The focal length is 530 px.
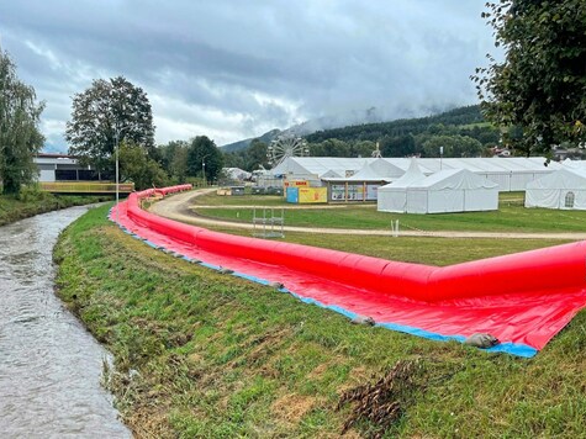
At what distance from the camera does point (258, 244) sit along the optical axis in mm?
13818

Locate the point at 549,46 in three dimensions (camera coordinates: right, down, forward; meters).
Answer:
(2.60, -1.76, 5.32)

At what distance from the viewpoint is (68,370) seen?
9592 millimetres

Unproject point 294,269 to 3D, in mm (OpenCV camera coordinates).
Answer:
(30, 1157, 12219)

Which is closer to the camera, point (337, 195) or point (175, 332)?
point (175, 332)

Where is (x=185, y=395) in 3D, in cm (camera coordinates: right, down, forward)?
(-158, 259, 779)

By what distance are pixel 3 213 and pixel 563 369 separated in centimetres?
3753

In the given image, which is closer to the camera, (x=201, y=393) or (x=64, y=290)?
(x=201, y=393)

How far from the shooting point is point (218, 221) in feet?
94.7

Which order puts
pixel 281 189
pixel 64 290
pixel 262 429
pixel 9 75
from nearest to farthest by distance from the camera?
pixel 262 429 → pixel 64 290 → pixel 9 75 → pixel 281 189

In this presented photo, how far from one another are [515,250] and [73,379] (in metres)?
12.4

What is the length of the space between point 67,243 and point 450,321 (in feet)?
67.6

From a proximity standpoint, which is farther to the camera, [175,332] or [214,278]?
[214,278]

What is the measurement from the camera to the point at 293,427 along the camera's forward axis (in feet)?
19.8

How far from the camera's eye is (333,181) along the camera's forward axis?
49.7 meters

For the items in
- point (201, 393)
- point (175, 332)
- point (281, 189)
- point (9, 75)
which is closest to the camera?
point (201, 393)

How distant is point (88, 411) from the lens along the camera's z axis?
7.94m

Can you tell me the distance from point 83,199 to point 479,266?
54246 millimetres

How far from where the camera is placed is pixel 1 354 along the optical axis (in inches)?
405

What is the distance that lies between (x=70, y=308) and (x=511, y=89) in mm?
12235

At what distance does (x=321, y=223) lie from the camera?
27.8 metres

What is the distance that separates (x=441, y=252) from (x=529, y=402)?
36.0 ft

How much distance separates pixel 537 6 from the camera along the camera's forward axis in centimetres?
570
